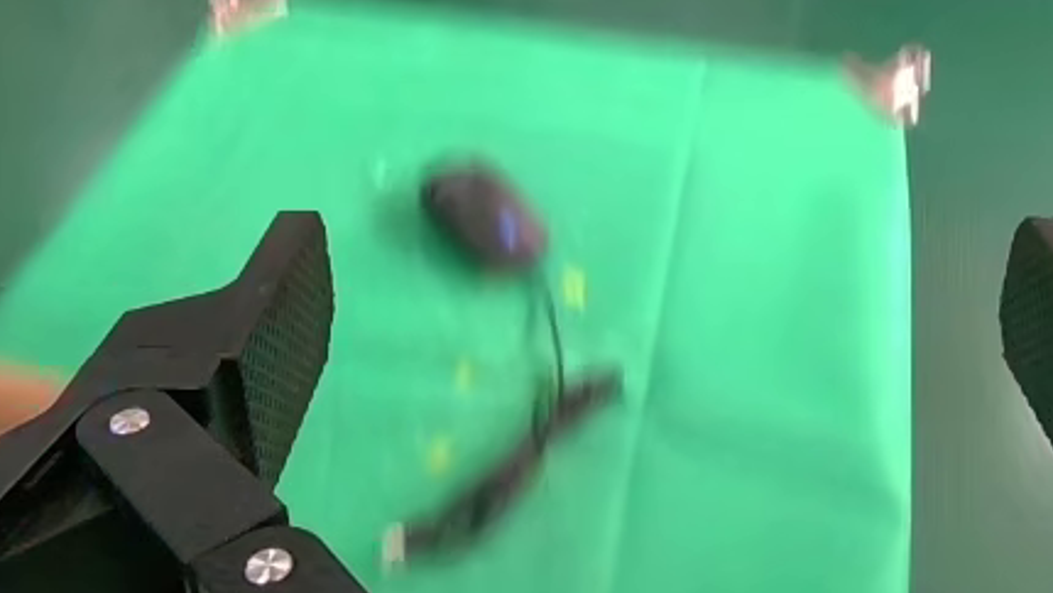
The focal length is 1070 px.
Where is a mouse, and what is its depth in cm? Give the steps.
Location: (473, 204)
Edges: (454, 246), (515, 186)
Apparent size = √((515 − 454)² + (246 − 186)²) = 86 px
Actual size ≈ 5.5 cm
Distance from the camera = focal length × actual size / apparent size = 1070 × 5.5 / 86 = 68.4 cm
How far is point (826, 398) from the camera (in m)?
0.61
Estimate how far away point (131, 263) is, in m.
0.66
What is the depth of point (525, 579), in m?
0.53
